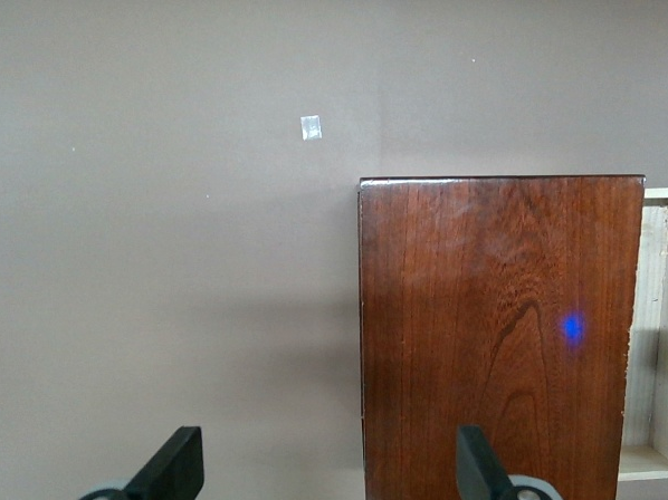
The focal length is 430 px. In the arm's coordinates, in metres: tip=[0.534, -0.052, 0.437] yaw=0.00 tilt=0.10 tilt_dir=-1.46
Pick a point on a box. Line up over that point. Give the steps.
Box: at (499, 335)
Spot straight below the gripper: (346, 257)
Gap right in the image: about 0.145 m
Gap up in the image: about -0.044 m
Image right, in the arm's axes = (cos(yaw), sin(yaw)) = (cos(0.00), sin(0.00)) = (1.000, 0.000)
Image up, in the arm's axes = (-sin(yaw), cos(yaw)) = (0.000, 1.000)
Move = gap right * image right + gap up * image up = 0.145 * (1.000, 0.000) + (-0.044) * (0.000, 1.000) = (0.145, -0.044) m
New position = tip + move = (0.534, -0.052) + (0.145, -0.044) = (0.679, -0.096) m
Length of the move = sqrt(0.145^2 + (-0.044)^2) = 0.152 m
Lined up before the move (within 0.02 m)? 0.152 >= 0.02, so no
